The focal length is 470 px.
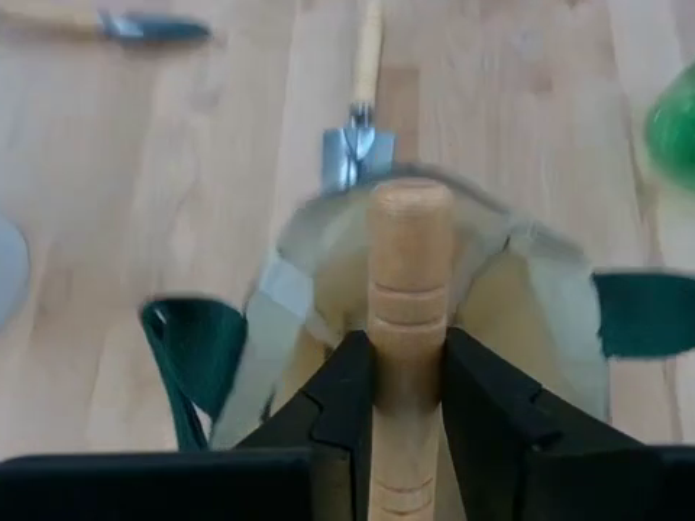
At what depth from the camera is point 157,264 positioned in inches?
11.64

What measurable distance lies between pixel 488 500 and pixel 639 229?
275 mm

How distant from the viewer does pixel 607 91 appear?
12.63 inches

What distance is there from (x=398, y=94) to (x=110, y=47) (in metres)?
0.219

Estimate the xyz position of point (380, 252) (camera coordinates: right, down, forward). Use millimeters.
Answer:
(6, -2, 92)

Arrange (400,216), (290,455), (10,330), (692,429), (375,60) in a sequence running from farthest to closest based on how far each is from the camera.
(375,60) > (10,330) > (692,429) > (400,216) > (290,455)

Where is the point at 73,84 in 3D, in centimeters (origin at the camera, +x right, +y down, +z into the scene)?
(-20.0, -12.8, 34.3)

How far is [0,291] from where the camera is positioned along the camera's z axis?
0.914 feet

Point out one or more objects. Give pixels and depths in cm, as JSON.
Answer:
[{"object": "wooden tool handle", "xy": [406, 290], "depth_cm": 9.1}]

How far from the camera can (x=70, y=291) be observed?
0.960 feet

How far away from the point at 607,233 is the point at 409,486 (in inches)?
9.62

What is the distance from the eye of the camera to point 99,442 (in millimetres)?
263

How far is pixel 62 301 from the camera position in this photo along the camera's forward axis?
291 mm

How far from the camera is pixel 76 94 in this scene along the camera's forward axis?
34.0cm

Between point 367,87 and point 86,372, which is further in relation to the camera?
point 367,87

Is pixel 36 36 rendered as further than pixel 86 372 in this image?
Yes

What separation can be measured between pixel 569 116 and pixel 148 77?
29.9 cm

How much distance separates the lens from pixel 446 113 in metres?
0.321
